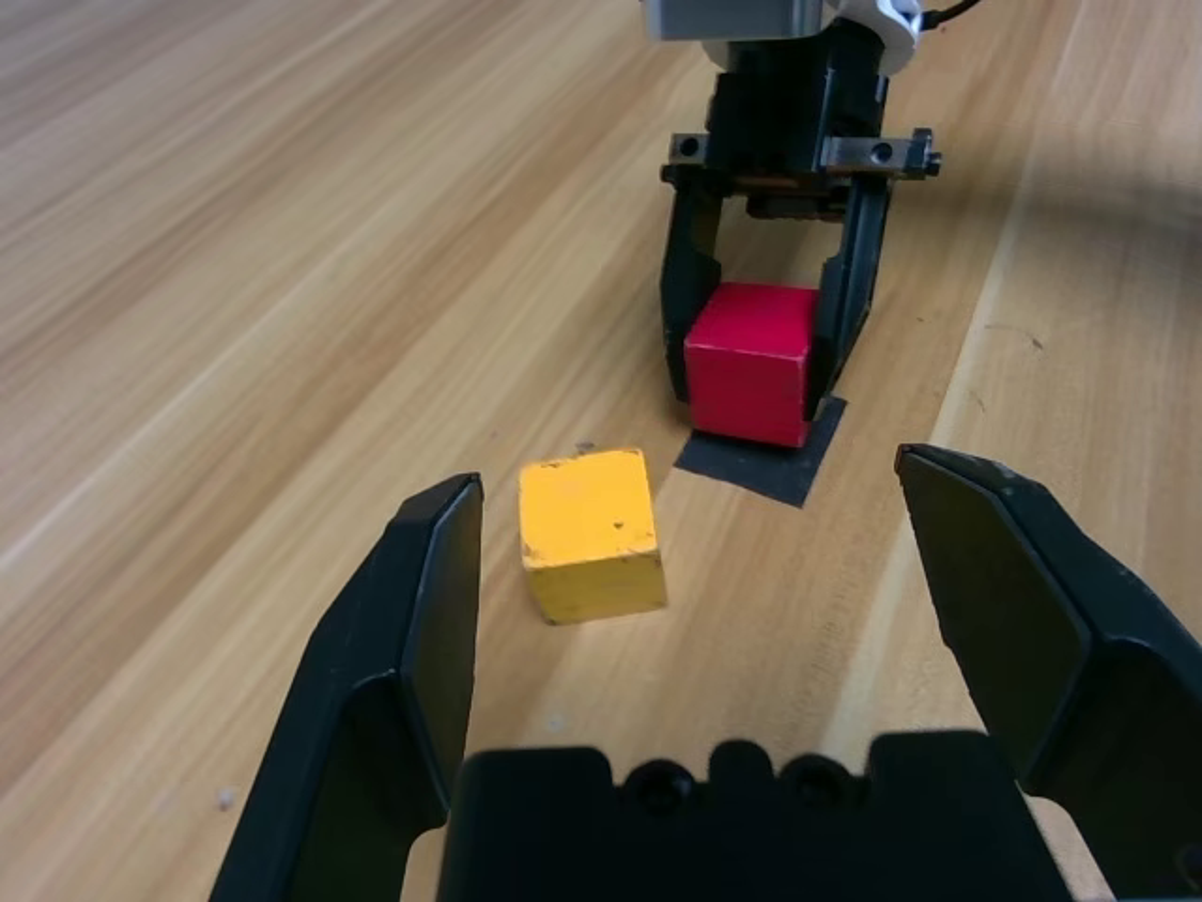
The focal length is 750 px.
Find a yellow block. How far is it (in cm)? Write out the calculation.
Pixel: (590, 549)
Edges: (576, 458), (601, 616)
Apparent span = √((601 − 576)² + (616 − 458)²) = 160 px
Real span ≈ 5.1 cm
Depth = focal length × real span / apparent span = 750 × 5.1 / 160 = 23.9 cm
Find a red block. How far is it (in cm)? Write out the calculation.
Pixel: (748, 339)
Edges: (743, 439), (754, 283)
Apparent span = √((754 − 743)² + (439 − 283)²) = 156 px
Real span ≈ 5.5 cm
Depth = focal length × real span / apparent span = 750 × 5.5 / 156 = 26.4 cm
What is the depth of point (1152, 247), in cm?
30.9
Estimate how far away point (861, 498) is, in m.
0.258
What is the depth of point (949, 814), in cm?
5.6
